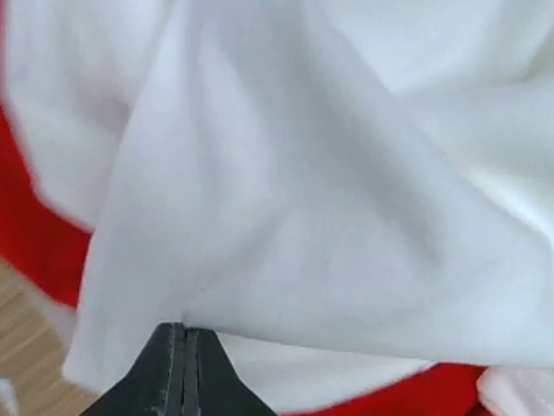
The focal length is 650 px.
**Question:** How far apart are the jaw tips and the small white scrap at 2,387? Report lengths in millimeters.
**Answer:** 275 millimeters.

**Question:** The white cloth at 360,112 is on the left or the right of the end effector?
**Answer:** Right.

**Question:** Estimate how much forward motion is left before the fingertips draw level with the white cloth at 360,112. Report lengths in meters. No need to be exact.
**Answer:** 0.03 meters.

